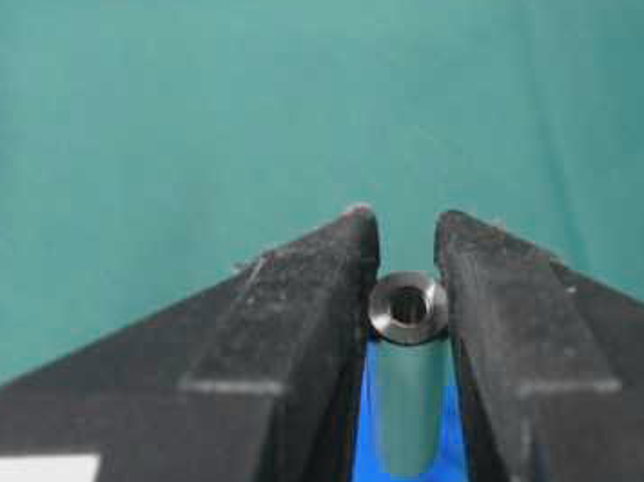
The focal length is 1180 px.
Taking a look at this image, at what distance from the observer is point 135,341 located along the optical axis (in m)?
0.098

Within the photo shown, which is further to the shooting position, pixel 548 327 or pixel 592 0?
pixel 592 0

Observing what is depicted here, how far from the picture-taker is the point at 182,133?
0.327 meters

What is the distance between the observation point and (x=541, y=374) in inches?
3.53

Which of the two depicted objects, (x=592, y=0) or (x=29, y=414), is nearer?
(x=29, y=414)

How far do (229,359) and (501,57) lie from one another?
0.268 metres

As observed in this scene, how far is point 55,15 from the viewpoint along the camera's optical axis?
0.350 metres

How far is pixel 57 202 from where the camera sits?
31.3 cm

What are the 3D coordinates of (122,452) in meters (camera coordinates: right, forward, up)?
(-0.013, 0.079, -0.014)

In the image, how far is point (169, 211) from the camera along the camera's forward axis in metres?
0.312

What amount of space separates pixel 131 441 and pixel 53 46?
0.280 metres

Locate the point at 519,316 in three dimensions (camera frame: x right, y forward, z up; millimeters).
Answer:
(18, 104, -7)

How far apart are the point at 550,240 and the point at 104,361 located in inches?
9.07

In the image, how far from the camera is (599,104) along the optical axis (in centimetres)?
33.7

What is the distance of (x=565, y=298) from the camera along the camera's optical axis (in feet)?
0.356

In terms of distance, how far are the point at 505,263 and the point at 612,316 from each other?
0.070 feet

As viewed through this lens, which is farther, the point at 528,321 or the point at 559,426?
the point at 528,321

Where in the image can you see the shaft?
(410, 366)
